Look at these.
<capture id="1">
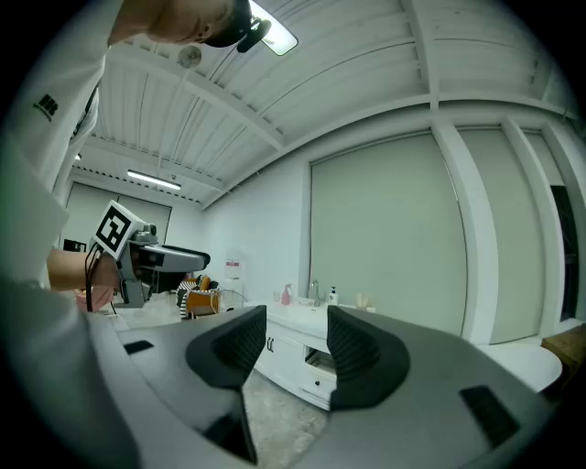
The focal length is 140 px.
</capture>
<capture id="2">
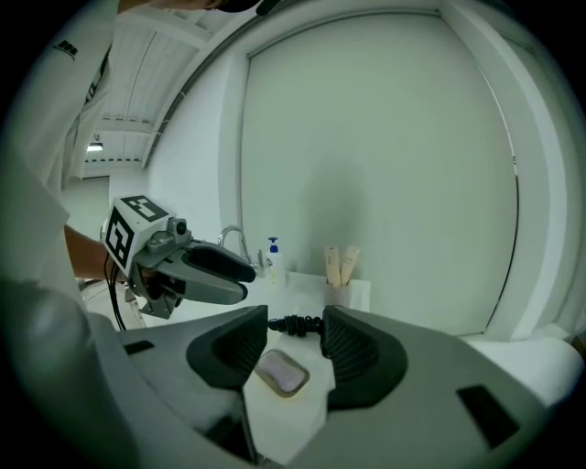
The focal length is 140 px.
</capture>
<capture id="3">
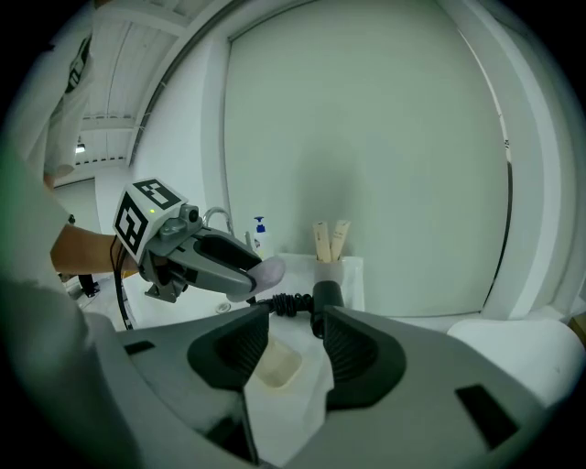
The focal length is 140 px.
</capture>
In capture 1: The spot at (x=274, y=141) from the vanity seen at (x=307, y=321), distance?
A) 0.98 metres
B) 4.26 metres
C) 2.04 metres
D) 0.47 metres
C) 2.04 metres
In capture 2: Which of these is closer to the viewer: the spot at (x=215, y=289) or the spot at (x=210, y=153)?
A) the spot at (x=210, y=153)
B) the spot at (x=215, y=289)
B) the spot at (x=215, y=289)
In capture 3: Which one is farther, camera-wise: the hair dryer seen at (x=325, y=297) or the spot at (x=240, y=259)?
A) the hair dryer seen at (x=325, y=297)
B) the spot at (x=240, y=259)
A) the hair dryer seen at (x=325, y=297)
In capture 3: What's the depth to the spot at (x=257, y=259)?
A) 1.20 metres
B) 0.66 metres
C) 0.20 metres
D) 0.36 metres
C) 0.20 metres
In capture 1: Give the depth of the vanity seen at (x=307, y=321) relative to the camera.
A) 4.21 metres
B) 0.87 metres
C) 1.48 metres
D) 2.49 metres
B) 0.87 metres
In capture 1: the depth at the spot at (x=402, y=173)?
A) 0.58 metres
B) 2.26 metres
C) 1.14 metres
C) 1.14 metres
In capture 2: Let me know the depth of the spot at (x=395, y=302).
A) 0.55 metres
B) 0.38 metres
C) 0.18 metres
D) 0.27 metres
A) 0.55 metres
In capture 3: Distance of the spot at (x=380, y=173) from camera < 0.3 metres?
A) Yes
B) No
B) No
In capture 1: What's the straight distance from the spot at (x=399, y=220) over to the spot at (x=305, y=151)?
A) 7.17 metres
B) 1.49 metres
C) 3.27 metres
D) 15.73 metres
B) 1.49 metres
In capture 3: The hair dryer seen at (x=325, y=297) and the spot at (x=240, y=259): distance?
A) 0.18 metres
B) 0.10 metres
A) 0.18 metres
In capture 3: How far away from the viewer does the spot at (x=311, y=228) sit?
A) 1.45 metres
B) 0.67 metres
B) 0.67 metres
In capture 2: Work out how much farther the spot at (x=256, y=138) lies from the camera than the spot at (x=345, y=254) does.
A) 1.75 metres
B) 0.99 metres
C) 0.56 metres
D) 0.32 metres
D) 0.32 metres
